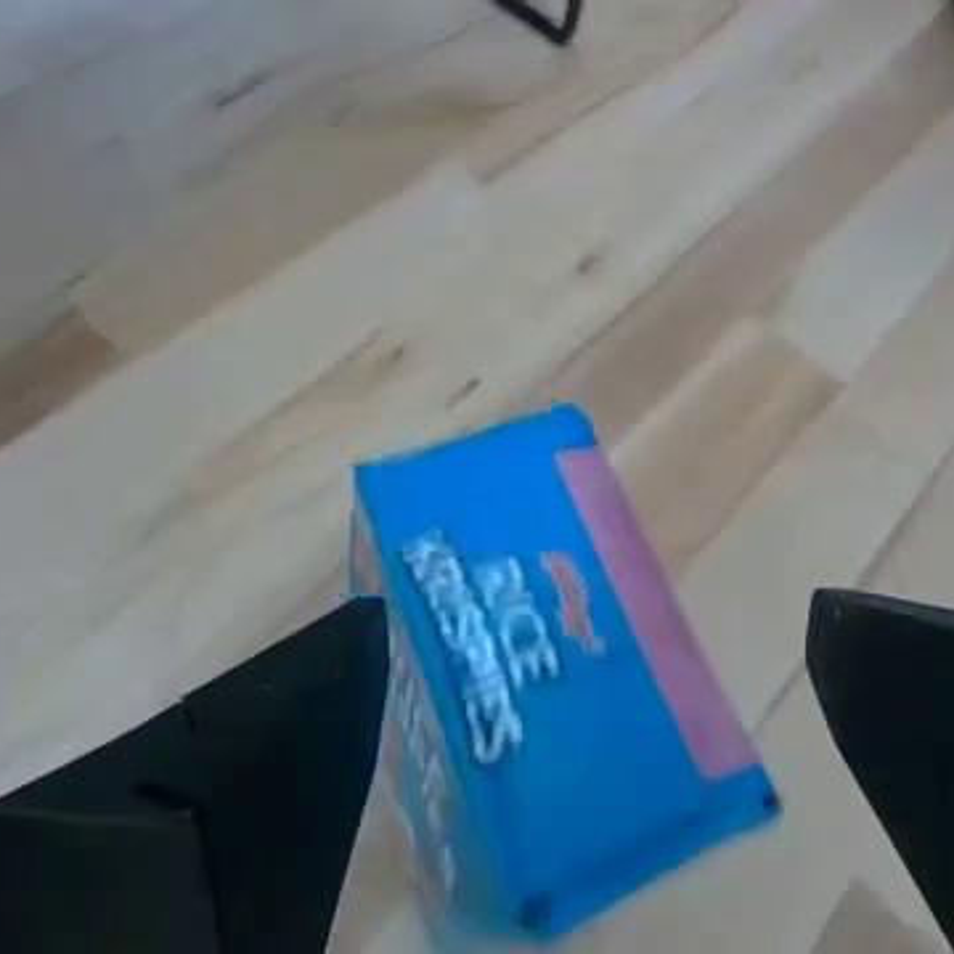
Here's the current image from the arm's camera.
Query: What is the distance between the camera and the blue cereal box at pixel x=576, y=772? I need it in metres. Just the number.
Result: 0.114
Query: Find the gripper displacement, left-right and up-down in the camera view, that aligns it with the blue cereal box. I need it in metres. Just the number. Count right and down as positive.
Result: [-0.002, +0.020]
